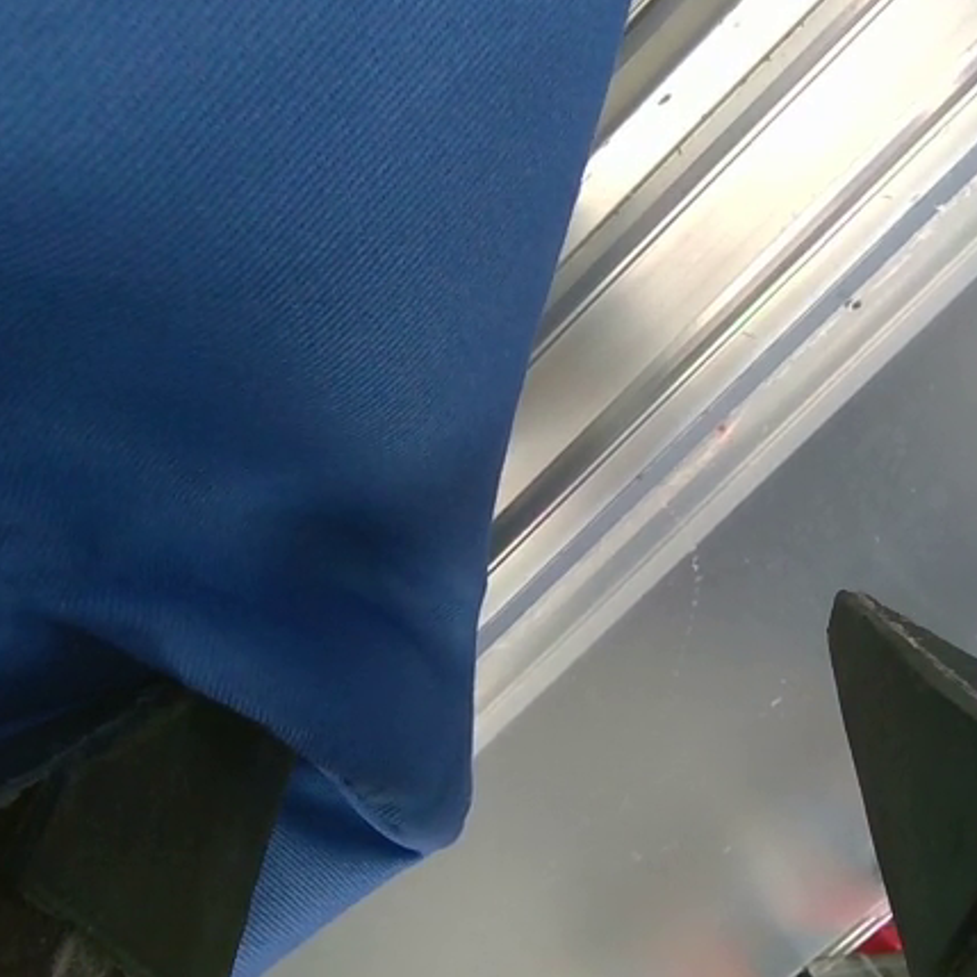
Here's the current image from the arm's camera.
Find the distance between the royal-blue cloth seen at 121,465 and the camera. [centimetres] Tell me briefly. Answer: Depth: 9.8 cm.
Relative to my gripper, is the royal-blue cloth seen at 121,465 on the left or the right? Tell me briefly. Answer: Confirmed: left.
